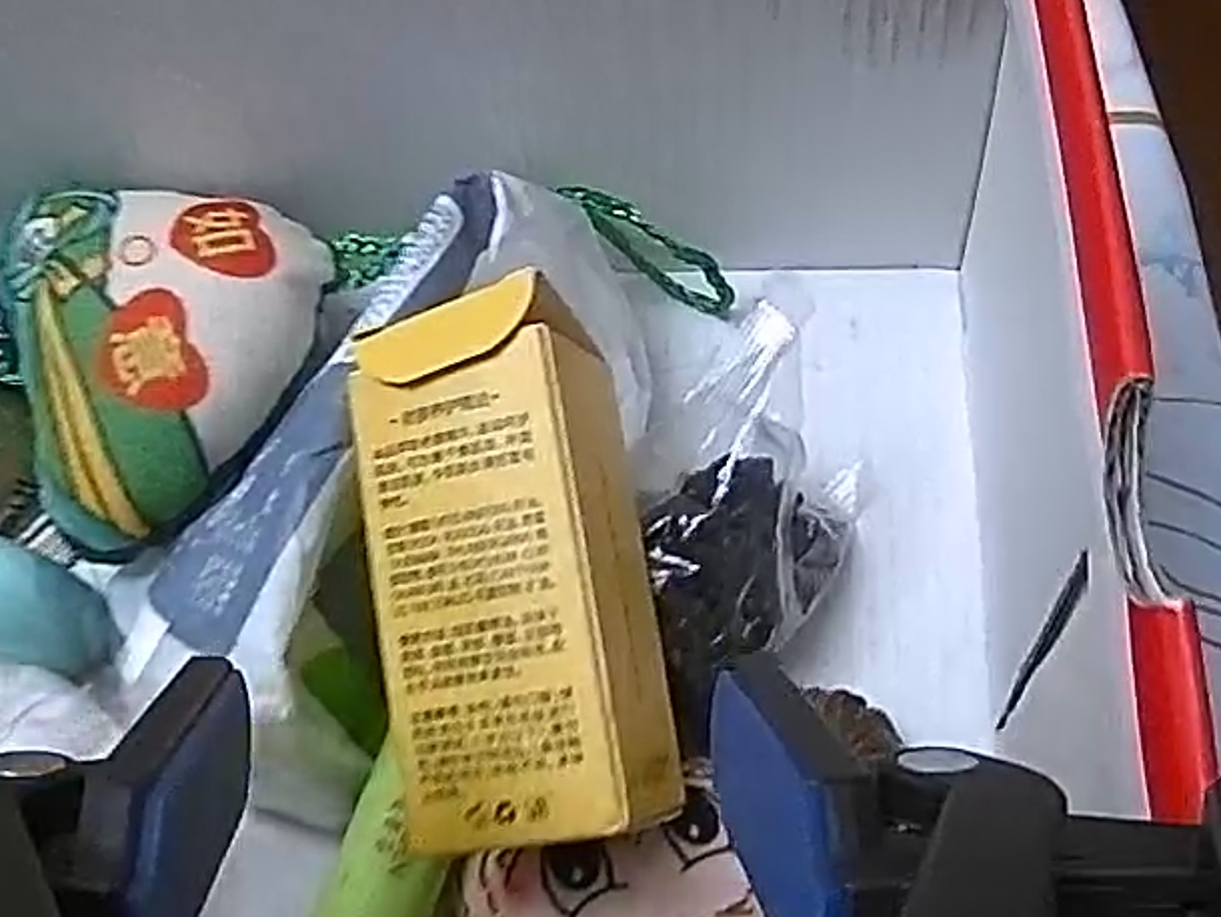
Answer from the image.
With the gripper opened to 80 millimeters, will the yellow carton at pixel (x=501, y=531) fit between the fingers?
Yes.

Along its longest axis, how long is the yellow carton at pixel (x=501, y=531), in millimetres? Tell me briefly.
Probably 75 millimeters.

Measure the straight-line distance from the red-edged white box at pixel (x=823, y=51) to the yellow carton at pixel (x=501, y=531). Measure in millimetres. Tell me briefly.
109 millimeters

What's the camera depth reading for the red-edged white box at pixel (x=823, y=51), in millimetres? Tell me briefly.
254 millimeters from the camera.

